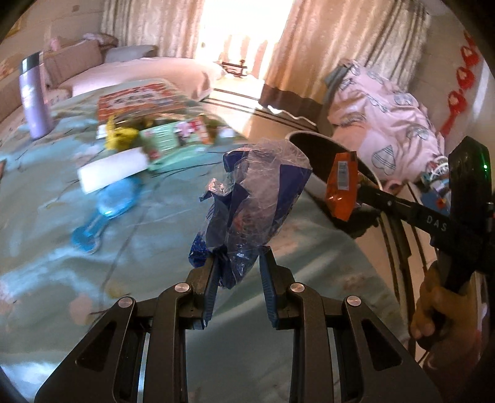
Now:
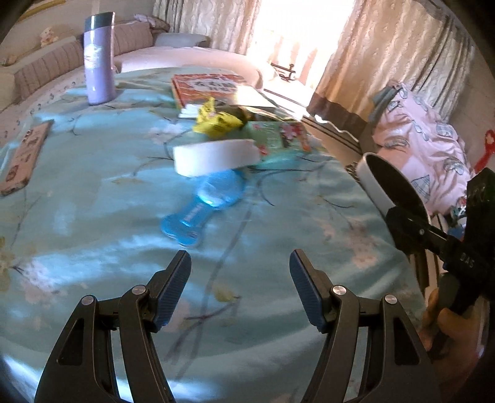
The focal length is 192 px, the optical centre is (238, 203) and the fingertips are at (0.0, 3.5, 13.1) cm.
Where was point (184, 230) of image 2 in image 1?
[85, 239]
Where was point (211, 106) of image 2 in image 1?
[111, 124]
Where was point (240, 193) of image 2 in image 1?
[134, 199]
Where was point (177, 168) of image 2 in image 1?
[83, 187]
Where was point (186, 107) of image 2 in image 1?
[100, 128]
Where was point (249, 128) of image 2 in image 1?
[142, 136]
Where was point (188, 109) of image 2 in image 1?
[102, 130]
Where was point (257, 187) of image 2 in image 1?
[154, 190]
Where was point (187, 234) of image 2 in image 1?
[88, 242]
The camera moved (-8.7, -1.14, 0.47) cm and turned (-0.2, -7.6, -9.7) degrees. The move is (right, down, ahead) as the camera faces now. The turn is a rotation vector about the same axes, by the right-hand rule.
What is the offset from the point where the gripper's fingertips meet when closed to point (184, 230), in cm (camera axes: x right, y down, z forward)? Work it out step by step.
Same point in image 1: (85, 239)
Lens distortion: too large to triangulate
Estimated depth ~ 15.5 cm
Right of the camera = (x - centre x) * depth / focal length = (184 - 238) * 15.5 / 192 = -4.4 cm
Down from the camera = (y - centre y) * depth / focal length = (230 - 203) * 15.5 / 192 = 2.2 cm
Offset = (right, down, depth) - fingertips = (-4.4, 2.2, 15.5) - (0.0, 3.5, 13.1) = (-4.4, -1.3, 2.4) cm
Would the fingertips close on that exact spot? no
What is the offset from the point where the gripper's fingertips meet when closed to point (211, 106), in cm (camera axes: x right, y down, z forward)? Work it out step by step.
Same point in image 1: (111, 124)
Lens distortion: too large to triangulate
Estimated depth ~ 20.9 cm
Right of the camera ~ -3.3 cm
Down from the camera ~ -11.8 cm
Offset = (right, down, depth) - fingertips = (-3.3, -11.8, 20.9) - (0.0, 3.5, 13.1) = (-3.3, -15.3, 7.8) cm
Would the fingertips close on that exact spot? no
